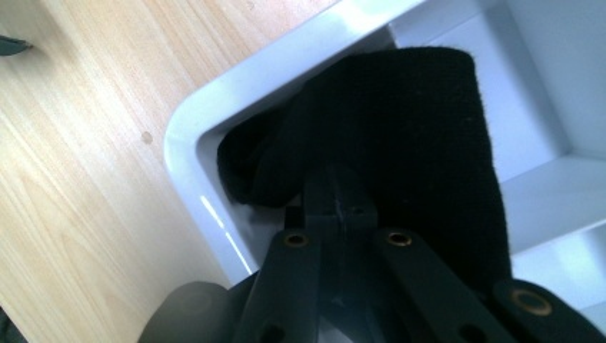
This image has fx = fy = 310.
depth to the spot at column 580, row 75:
11.0 centimetres
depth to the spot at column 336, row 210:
7.8 centimetres
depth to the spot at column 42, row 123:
16.8 centimetres
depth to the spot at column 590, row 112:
11.4 centimetres
